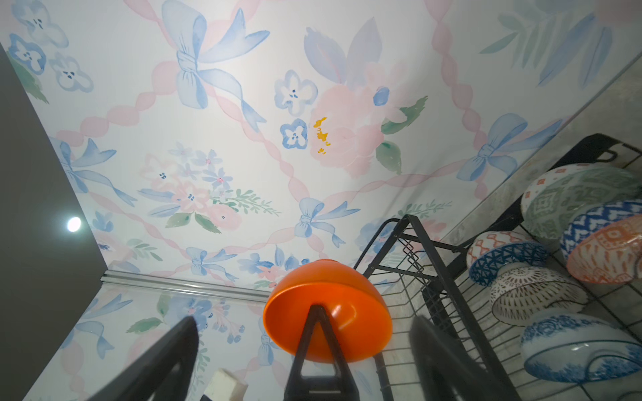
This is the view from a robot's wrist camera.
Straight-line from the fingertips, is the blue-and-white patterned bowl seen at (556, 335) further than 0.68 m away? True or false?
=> False.
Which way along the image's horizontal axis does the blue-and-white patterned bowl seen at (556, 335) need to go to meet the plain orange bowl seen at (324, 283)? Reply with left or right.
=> Left.
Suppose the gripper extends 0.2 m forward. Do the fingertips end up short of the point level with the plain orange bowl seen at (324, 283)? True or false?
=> False.
